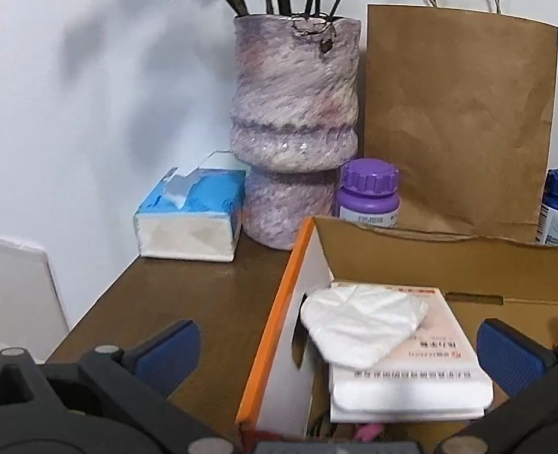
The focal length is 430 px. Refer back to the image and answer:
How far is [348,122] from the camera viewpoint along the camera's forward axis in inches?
16.11

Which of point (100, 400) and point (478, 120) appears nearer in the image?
point (100, 400)

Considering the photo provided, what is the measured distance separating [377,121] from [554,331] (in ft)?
0.911

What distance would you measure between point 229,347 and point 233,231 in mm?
139

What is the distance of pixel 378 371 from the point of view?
0.238 metres

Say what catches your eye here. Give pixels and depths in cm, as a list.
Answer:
- purple vase (293, 118): 38.1 cm
- brown table (180, 293): 39.5 cm
- tissue pack (191, 217): 42.3 cm
- white packet (400, 351): 25.9 cm
- brown paper bag (459, 118): 39.3 cm

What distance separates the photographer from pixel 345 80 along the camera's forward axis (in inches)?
15.30

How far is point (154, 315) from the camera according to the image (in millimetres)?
366

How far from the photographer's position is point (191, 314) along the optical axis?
0.369 metres

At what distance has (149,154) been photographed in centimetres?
59.2

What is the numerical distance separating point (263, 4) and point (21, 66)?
1.464ft

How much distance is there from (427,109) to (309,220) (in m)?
0.170

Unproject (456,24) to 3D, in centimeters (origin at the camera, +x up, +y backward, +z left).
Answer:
(19.6, -35.9, -16.6)

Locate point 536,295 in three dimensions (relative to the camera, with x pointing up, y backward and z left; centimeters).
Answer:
(-6.8, -36.3, -24.6)

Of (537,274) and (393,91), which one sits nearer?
(537,274)

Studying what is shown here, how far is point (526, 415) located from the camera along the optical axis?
6.2 centimetres

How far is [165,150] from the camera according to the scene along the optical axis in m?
0.583

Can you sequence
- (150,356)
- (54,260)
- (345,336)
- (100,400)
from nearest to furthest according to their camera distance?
(100,400), (150,356), (345,336), (54,260)
